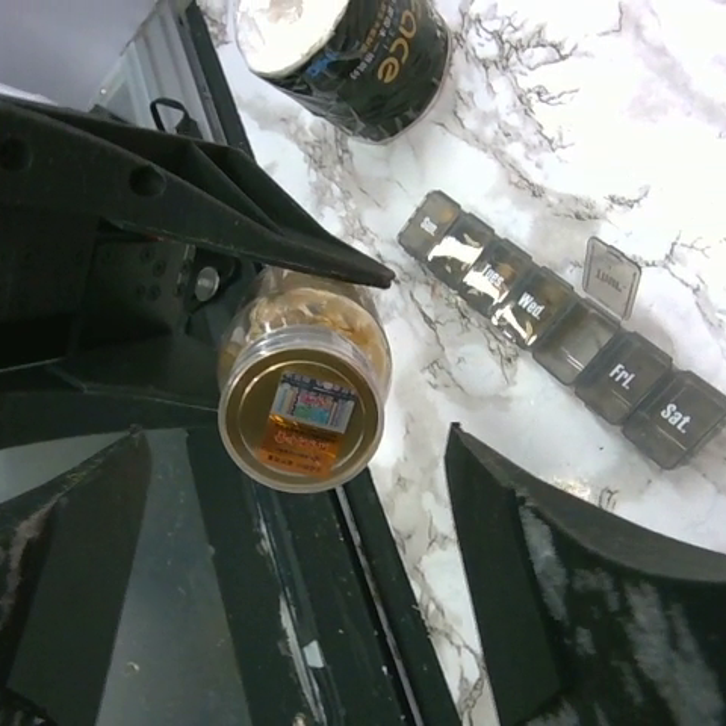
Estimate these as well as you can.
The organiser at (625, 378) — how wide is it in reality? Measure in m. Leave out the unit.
0.038
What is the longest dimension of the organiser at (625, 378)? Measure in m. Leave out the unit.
0.198
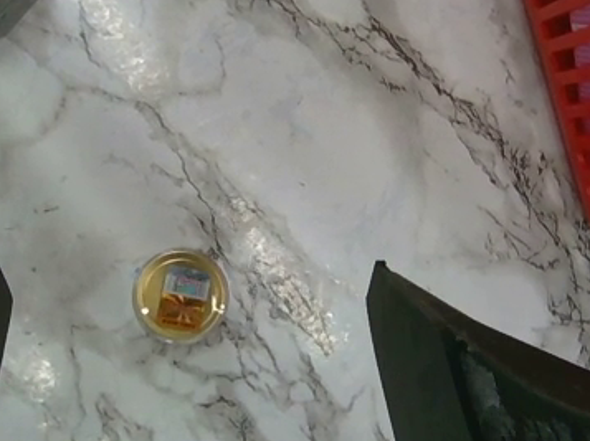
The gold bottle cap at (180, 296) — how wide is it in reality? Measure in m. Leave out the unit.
0.039
